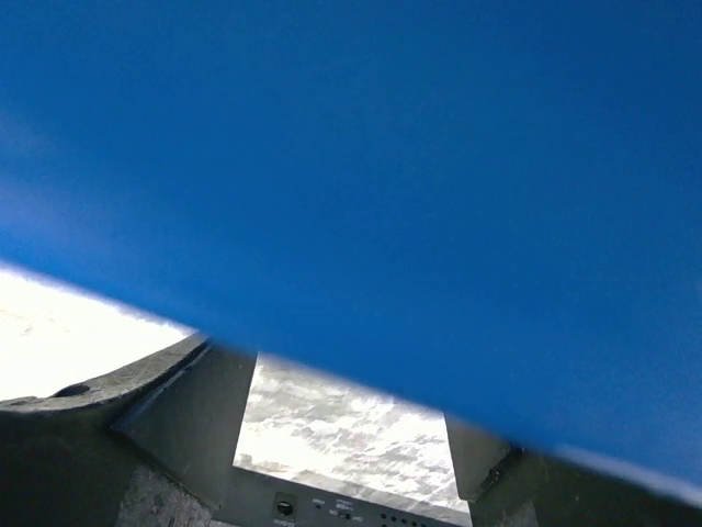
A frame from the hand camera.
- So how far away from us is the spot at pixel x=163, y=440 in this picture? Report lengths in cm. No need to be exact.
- about 8 cm
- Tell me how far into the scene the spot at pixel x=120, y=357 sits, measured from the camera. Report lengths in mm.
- about 157 mm
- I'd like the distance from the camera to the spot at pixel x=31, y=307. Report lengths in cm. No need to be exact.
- about 15 cm
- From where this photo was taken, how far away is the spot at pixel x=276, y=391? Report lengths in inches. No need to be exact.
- about 7 in
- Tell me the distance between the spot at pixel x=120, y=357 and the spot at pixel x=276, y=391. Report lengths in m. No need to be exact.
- about 0.06 m
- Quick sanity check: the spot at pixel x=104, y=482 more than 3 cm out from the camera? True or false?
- true
